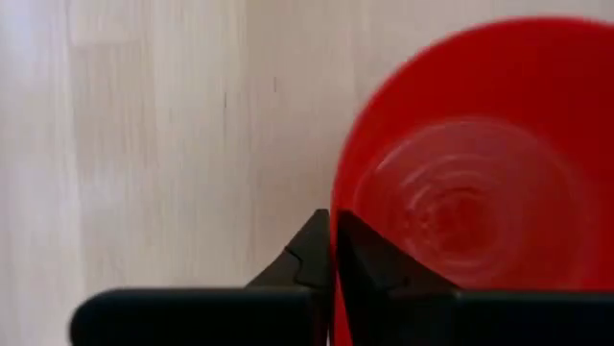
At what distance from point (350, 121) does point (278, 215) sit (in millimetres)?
49

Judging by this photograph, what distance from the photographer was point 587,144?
11.2 cm

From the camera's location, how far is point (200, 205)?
14.0 centimetres

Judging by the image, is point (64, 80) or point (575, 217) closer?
point (575, 217)

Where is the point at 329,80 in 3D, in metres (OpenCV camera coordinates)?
(0.009, -0.038, 0.126)

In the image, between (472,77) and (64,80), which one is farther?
(64,80)

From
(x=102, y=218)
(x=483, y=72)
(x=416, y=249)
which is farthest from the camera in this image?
(x=102, y=218)

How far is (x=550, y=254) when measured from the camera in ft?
0.40

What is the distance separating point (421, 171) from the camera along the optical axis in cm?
12.6

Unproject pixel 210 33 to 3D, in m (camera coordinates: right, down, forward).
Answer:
(-0.041, -0.061, 0.133)

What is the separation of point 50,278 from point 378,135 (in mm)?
177

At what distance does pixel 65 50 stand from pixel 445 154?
0.589ft

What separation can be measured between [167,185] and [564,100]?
0.16 metres

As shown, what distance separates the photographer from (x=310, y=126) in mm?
128

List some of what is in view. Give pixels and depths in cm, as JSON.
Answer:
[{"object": "red bowl", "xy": [470, 163], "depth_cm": 12.3}]

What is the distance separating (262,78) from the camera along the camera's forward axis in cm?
13.1

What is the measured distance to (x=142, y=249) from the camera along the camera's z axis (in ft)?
0.48

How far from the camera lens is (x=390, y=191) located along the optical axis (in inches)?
5.03
